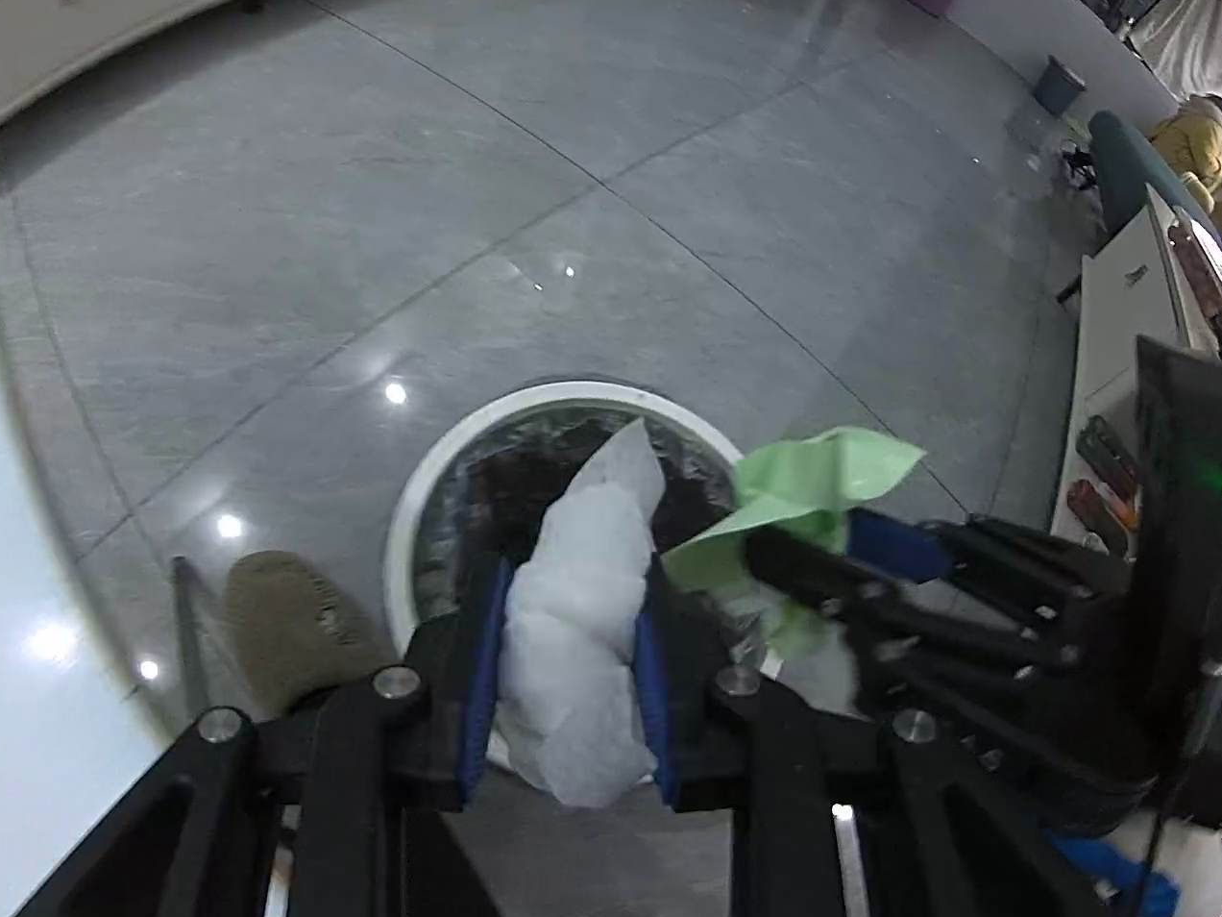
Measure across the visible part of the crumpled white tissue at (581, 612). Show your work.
Actual span ≈ 2.3 cm
Endpoints: (506, 609), (636, 615)
Apparent span = √((636 − 506)² + (615 − 609)²) = 130 px
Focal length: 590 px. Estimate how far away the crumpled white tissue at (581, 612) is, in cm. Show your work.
Distance from the camera = focal length × actual span ÷ apparent span = 590 × 2.3 ÷ 130 = 10.4 cm
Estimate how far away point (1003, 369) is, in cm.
88.9
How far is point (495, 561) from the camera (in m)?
0.113
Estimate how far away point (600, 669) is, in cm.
9.6
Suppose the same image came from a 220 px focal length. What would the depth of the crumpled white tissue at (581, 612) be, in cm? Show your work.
Distance from the camera = focal length × actual span ÷ apparent span = 220 × 2.3 ÷ 130 = 3.9 cm
